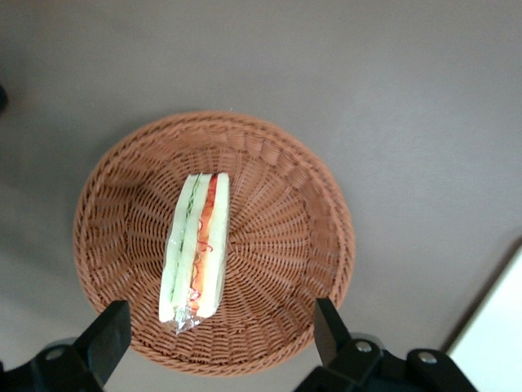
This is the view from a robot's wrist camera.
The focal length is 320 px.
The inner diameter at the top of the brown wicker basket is 275 millimetres.
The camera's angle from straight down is 11°.
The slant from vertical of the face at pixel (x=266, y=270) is 87°.
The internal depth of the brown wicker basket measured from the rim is 41 millimetres.
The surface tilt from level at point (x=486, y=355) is 1°.
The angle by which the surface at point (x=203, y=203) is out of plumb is 49°.
